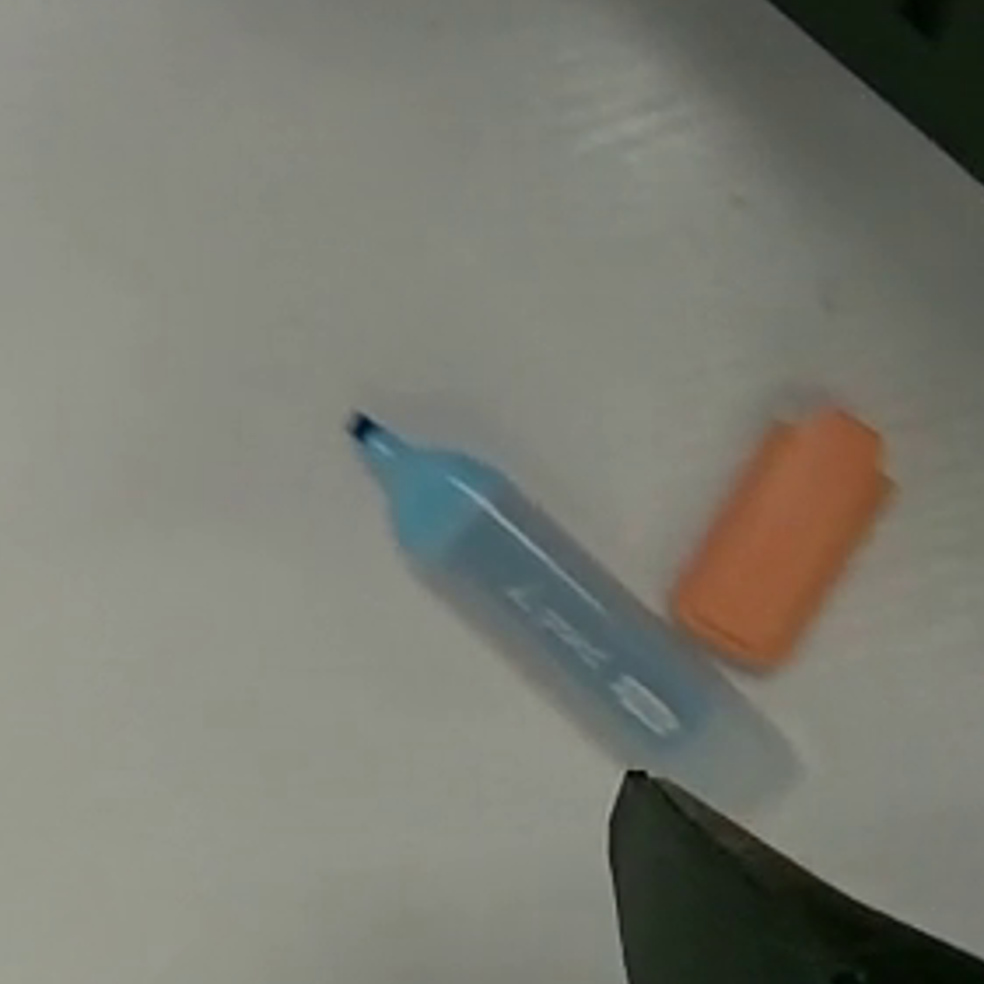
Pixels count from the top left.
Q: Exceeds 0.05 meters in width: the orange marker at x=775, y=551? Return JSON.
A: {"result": false}
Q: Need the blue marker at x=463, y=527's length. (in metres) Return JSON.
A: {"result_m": 0.102}
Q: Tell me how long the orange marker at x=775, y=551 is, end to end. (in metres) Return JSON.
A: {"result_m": 0.045}
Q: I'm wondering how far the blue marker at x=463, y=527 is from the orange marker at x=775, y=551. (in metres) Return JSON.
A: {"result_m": 0.055}
